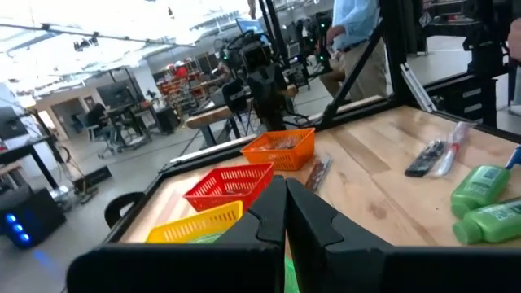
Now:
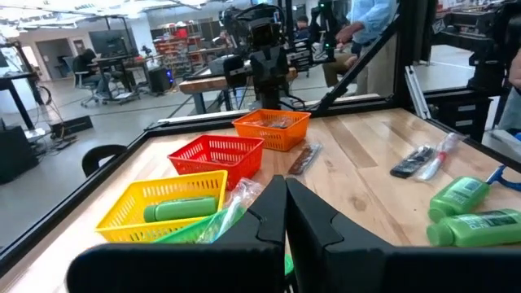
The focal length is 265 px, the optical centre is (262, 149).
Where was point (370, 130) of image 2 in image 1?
[378, 133]
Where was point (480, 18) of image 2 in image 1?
[464, 4]
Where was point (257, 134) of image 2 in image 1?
[266, 158]
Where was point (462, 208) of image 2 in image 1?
[485, 199]
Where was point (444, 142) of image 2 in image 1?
[453, 132]
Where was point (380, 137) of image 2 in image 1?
[389, 139]
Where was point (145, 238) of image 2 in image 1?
hidden
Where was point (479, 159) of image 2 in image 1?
[495, 143]
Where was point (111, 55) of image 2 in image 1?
[119, 105]
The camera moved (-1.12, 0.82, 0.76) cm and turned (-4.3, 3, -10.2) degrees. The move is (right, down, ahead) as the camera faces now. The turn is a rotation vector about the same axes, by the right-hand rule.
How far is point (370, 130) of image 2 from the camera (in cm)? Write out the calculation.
Same point in image 1: (378, 133)
Lens distortion: small
With the camera's turn undone = (378, 133) rotated by (4.3, -3, 10.2) degrees = (365, 133)
Parallax in x = 365 - 370 = -5 px, too small to triangulate
Depth by eye ≈ 67.0 cm
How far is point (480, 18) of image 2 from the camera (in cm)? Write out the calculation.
Same point in image 1: (464, 4)
Lens distortion: small
With the camera's turn undone = (464, 4) rotated by (4.3, -3, 10.2) degrees = (474, 21)
Parallax in x = 474 - 480 = -6 px, too small to triangulate
Depth by eye ≈ 77.1 cm
